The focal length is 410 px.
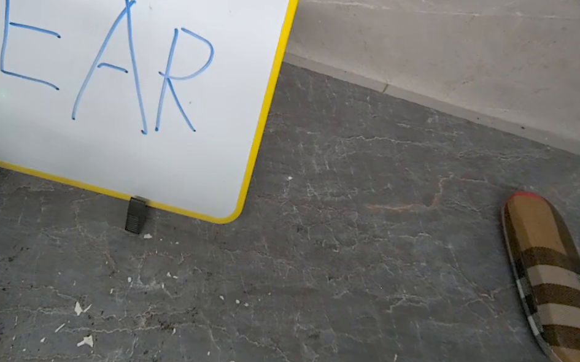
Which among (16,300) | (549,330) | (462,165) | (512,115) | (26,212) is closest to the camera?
(16,300)

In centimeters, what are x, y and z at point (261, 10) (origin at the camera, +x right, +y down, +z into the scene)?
(-2.0, -10.4, 26.7)

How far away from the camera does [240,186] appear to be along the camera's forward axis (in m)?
0.334

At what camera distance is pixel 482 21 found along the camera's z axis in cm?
48.9

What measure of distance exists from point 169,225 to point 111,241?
50mm

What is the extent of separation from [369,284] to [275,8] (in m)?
0.239

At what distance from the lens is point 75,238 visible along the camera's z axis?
32.8 centimetres

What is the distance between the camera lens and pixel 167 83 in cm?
29.1

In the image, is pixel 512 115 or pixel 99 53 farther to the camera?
pixel 512 115

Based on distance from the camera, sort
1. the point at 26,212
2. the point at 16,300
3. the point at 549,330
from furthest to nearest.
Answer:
the point at 549,330 → the point at 26,212 → the point at 16,300

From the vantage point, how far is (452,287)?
16.04 inches

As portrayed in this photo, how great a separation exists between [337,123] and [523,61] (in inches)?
9.36

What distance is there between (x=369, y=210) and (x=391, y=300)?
0.086 meters

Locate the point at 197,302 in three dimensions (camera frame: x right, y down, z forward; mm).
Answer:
(-77, 92, 331)

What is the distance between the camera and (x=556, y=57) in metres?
0.514

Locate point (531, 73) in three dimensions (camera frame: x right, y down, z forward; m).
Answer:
(0.289, -0.122, 0.533)

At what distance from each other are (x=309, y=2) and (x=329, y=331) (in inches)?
13.56

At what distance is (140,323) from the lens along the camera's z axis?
0.310 m

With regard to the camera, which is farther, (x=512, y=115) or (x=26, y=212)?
(x=512, y=115)

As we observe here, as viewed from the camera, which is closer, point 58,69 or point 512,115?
point 58,69

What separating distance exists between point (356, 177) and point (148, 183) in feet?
0.718

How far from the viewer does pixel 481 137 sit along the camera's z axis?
0.533 m

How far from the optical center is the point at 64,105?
0.298 meters
